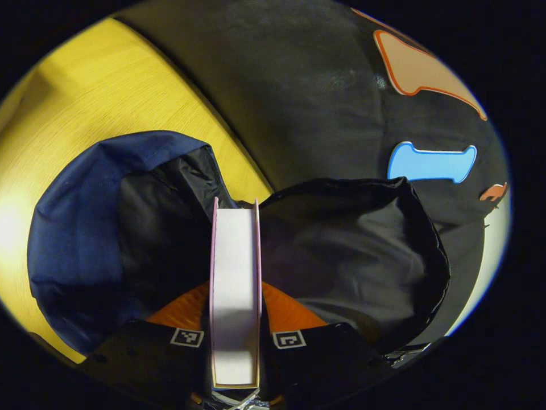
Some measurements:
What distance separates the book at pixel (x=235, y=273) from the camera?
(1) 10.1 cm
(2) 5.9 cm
1
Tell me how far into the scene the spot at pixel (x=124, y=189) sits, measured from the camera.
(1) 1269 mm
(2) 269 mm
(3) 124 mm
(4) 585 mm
3
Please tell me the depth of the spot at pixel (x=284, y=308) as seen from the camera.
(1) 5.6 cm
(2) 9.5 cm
2
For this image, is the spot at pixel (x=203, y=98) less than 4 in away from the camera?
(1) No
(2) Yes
1
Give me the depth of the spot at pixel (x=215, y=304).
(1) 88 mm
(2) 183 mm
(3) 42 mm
1
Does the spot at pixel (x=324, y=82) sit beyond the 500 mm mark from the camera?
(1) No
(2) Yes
1
